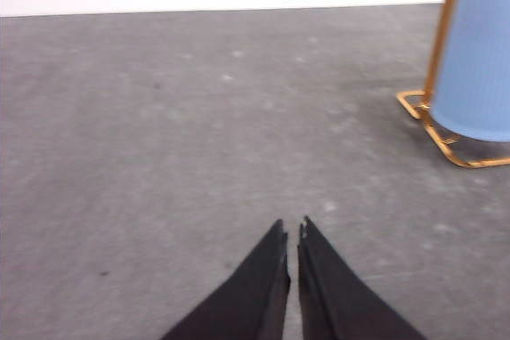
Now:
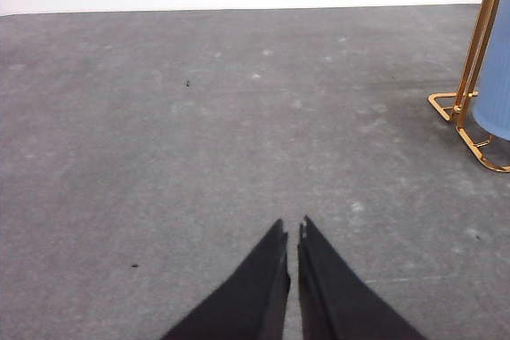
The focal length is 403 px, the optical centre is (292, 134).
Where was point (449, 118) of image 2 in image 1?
[418, 117]
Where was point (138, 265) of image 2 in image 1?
[108, 273]
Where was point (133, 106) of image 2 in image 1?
[101, 110]
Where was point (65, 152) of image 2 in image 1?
[29, 160]
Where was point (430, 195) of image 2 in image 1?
[401, 192]
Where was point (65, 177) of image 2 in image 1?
[29, 186]
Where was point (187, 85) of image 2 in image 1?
[156, 88]
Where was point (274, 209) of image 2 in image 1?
[247, 212]
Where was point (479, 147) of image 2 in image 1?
[447, 144]
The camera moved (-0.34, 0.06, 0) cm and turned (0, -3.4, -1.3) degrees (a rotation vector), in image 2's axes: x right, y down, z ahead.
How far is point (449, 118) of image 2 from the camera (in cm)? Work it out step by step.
Same point in image 1: (418, 117)
Lens distortion: small
Corrected for the turn = (418, 117) rotated by (0, 3.4, 1.3) degrees = (445, 120)
Shift in x = 445 - 449 = -4 px, too small to triangulate
Depth ≈ 39.4 cm
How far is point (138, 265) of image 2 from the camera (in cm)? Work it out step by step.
Same point in image 1: (108, 273)
Lens distortion: small
Corrected for the turn = (108, 273) rotated by (0, 3.4, 1.3) degrees = (133, 266)
Shift in x = 133 - 138 = -5 px, too small to triangulate
Depth ≈ 25.0 cm
